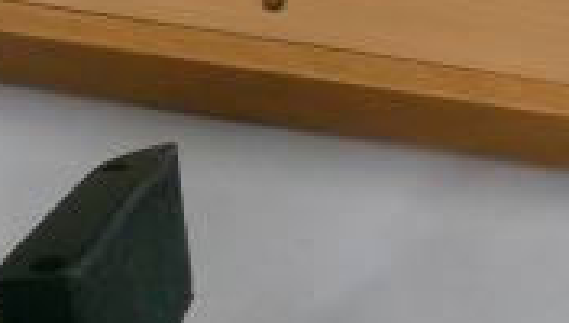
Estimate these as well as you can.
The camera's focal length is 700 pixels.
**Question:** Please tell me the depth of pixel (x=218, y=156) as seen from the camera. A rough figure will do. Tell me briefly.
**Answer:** The range from the camera to pixel (x=218, y=156) is 168 mm.

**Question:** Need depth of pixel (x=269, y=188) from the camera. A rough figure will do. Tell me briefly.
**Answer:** Along the camera's viewing axis, pixel (x=269, y=188) is 163 mm out.

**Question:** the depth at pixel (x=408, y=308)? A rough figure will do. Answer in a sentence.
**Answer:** The distance from the camera to pixel (x=408, y=308) comes out to 145 mm.

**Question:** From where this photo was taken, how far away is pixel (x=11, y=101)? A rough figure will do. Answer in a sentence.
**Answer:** The distance from the camera to pixel (x=11, y=101) comes out to 177 mm.

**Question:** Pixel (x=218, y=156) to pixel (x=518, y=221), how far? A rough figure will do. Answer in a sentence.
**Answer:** The real-world distance between pixel (x=218, y=156) and pixel (x=518, y=221) is approximately 71 mm.

